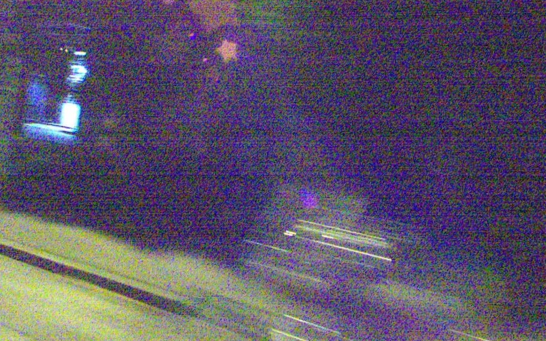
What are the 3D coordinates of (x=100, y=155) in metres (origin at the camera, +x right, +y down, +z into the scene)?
(-4.03, -0.34, 13.64)

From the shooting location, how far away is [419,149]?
774 centimetres

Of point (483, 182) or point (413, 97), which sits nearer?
point (413, 97)

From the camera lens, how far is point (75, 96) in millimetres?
9654

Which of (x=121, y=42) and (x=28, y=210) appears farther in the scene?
(x=121, y=42)

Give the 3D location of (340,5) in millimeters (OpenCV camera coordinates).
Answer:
(757, -1784, 6598)

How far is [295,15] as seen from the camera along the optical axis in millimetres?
6906

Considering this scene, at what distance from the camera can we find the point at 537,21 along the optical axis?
678 centimetres

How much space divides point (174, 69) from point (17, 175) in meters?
3.33

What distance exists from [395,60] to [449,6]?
785 millimetres

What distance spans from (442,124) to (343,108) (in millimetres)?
1190

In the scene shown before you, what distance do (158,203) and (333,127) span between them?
302 centimetres

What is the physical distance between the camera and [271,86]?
7.83m

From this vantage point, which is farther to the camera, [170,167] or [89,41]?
[170,167]

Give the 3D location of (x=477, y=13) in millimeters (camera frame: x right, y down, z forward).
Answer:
(2514, -1871, 7336)

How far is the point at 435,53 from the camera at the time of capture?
23.5 feet

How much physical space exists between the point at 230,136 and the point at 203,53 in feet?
43.3

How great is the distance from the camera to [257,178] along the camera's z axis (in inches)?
503

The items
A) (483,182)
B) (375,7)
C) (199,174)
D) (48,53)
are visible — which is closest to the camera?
(375,7)

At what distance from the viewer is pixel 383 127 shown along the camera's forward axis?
7384 millimetres

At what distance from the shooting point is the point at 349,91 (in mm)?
6952

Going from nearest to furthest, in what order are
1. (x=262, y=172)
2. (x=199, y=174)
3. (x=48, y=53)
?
(x=48, y=53), (x=199, y=174), (x=262, y=172)

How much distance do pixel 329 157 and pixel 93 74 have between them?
13.5 ft
